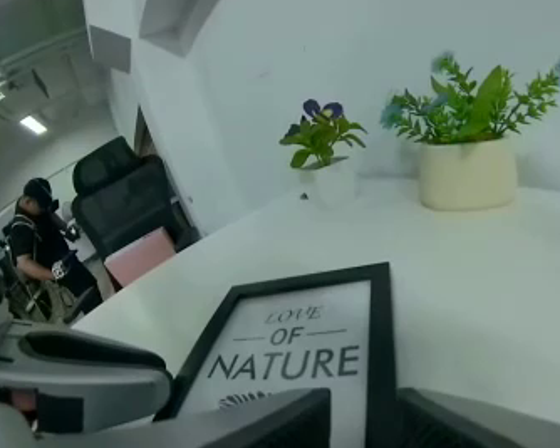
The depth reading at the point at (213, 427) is 0.07 meters.
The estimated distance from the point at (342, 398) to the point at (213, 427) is 0.07 meters.
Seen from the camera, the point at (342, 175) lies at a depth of 0.37 meters.
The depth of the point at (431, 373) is 0.11 meters.
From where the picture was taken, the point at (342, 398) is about 0.11 meters away.
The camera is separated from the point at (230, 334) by 0.20 meters.
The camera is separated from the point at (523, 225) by 0.18 meters.
